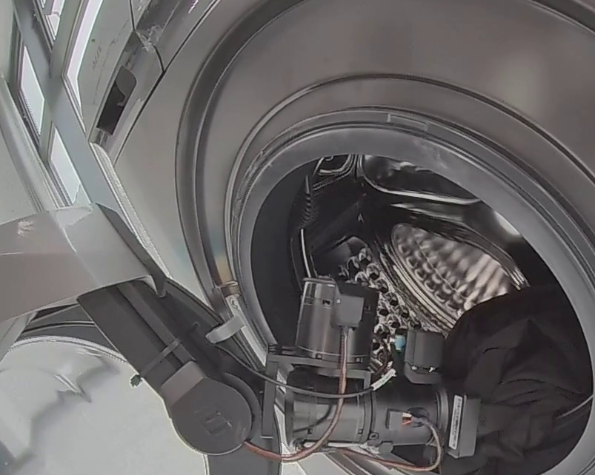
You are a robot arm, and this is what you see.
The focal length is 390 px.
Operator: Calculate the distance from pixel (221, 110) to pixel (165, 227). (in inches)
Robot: That's roughly 7.1 inches.
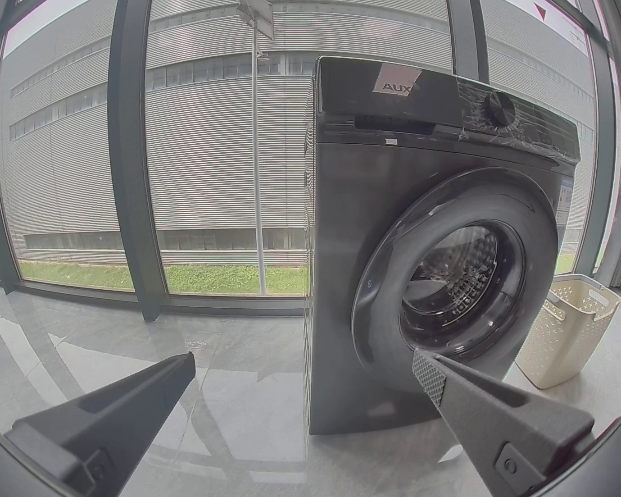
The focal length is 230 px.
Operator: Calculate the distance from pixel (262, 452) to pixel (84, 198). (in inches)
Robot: That's roughly 53.2 inches.
